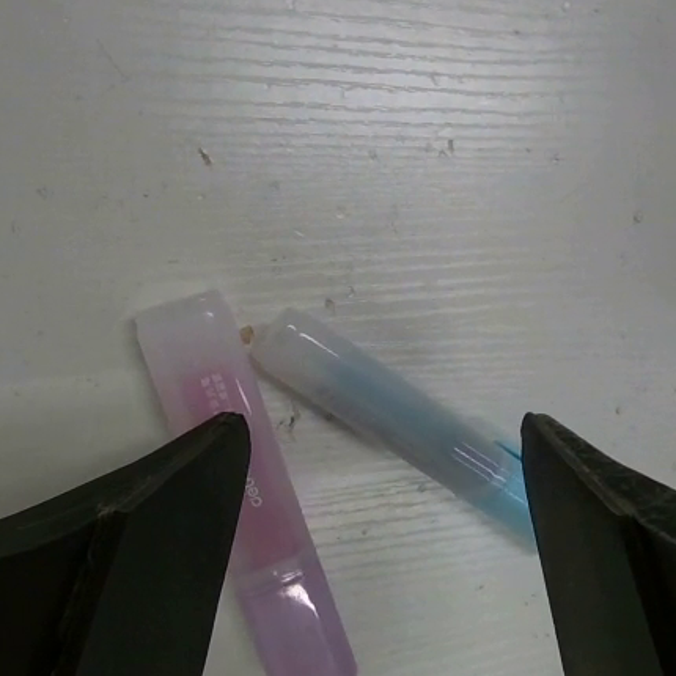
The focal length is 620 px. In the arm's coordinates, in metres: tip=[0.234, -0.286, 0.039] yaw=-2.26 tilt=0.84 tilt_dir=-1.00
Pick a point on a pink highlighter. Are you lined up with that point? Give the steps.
Pink highlighter: at (187, 337)
Spot straight below the gripper: (354, 405)
Error right in the image ≈ -0.044 m
Error up in the image ≈ 0.021 m
Image right, in the arm's axes = (cos(yaw), sin(yaw)) = (cos(-2.26), sin(-2.26)) = (-0.636, -0.772)
Image up, in the arm's axes = (-sin(yaw), cos(yaw)) = (0.772, -0.636)
Move = error right · image right + error up · image up = -0.044 · (-0.636, -0.772) + 0.021 · (0.772, -0.636) = (0.044, 0.021) m
Target = tip + move = (0.234, -0.286) + (0.044, 0.021) = (0.278, -0.265) m
Length of the move = √(0.044² + 0.021²) = 0.049 m
Lined up (within 0.02 m)? 0.049 ≥ 0.02, so no
